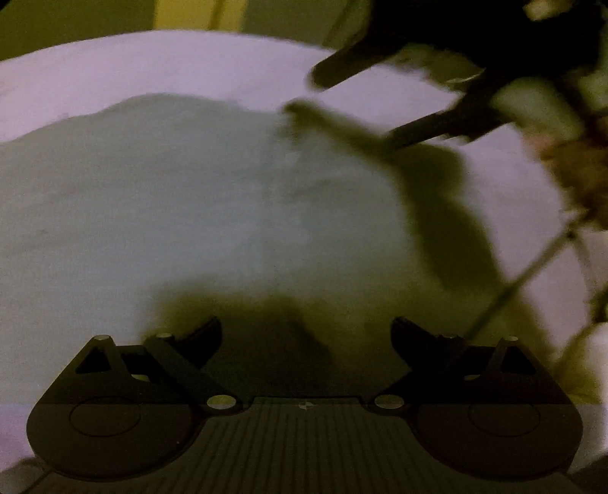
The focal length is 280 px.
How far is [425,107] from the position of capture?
430mm

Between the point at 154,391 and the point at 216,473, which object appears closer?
the point at 216,473

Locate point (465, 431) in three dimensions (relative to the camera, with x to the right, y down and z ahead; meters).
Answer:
(0.034, 0.038, 0.045)

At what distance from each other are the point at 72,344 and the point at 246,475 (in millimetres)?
166

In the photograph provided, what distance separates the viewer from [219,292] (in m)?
0.181

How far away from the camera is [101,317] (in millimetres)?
145

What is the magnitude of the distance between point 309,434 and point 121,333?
0.152m

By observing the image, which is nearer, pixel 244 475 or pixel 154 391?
pixel 244 475

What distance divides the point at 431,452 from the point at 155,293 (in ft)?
0.574

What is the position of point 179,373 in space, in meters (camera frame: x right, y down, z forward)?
(-0.038, 0.036, 0.072)

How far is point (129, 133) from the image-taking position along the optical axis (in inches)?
7.94

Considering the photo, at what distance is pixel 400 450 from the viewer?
4.3cm

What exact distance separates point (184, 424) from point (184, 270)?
0.143 meters

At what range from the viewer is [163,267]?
0.575 feet

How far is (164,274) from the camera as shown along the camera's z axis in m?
0.173

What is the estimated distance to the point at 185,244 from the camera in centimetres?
18.8

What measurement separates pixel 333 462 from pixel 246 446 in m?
0.017

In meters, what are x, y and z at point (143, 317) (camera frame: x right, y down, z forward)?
(-0.104, 0.041, 0.156)

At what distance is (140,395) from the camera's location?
0.057 m

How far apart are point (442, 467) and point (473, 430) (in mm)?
12
